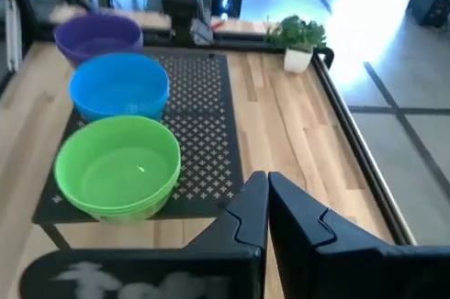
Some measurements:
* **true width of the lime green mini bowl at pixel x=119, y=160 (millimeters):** 120
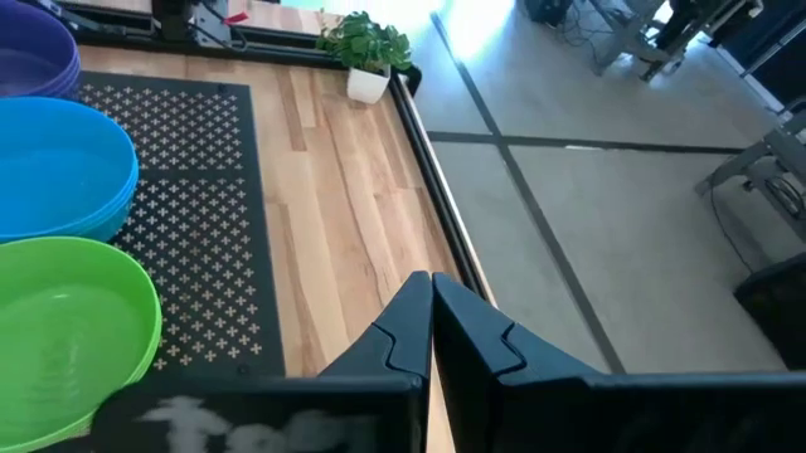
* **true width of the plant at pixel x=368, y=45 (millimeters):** 74
